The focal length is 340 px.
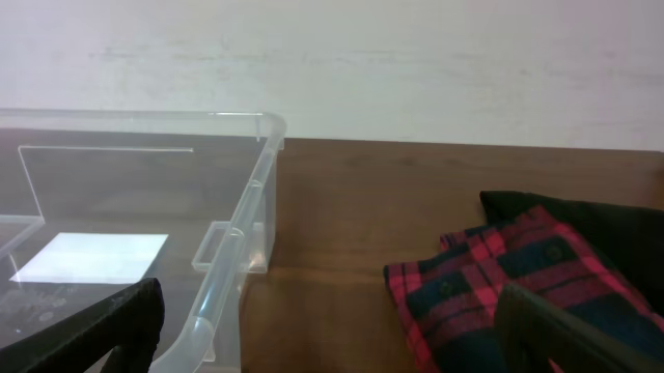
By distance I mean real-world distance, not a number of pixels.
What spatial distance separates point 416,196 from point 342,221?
0.118 metres

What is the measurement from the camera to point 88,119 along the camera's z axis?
34.5 centimetres

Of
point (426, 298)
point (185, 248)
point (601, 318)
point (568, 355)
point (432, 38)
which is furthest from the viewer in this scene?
point (432, 38)

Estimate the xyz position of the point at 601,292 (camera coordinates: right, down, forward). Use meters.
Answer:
(0.173, 0.069, 0.212)

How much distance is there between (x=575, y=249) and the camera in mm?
241

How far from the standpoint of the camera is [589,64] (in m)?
0.540

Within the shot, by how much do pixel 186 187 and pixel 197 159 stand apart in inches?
1.50

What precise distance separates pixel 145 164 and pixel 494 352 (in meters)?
0.370

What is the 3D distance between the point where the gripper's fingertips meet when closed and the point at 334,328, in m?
0.207

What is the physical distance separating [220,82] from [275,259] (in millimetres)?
356

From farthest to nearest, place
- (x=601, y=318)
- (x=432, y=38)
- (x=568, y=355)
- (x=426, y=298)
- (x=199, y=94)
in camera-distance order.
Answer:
1. (x=199, y=94)
2. (x=432, y=38)
3. (x=426, y=298)
4. (x=601, y=318)
5. (x=568, y=355)

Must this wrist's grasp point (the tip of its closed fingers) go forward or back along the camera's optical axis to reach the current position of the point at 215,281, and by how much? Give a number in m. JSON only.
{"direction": "forward", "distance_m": 0.060}

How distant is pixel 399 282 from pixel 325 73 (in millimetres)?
387

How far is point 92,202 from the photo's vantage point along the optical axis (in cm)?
39.3

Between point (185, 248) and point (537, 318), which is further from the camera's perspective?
point (185, 248)

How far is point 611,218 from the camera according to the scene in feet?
1.069

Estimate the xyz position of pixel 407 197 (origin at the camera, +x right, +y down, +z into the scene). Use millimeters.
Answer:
(107, 17, 461)

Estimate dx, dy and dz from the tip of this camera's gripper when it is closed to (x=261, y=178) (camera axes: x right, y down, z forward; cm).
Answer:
(-4.6, -3.9, 13.8)

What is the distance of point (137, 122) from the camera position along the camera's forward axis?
351 millimetres

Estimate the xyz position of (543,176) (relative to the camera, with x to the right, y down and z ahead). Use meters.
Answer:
(0.332, -0.013, 0.518)

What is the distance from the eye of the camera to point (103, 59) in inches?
21.97

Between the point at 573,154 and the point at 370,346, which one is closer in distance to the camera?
the point at 370,346

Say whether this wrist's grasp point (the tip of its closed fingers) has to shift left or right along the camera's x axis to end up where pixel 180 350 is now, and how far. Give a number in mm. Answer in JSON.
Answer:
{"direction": "left", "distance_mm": 57}

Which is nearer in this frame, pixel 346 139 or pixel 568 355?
pixel 568 355

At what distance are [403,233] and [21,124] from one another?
425 mm

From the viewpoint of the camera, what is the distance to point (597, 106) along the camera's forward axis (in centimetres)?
57.2

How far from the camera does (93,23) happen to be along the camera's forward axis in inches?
20.90
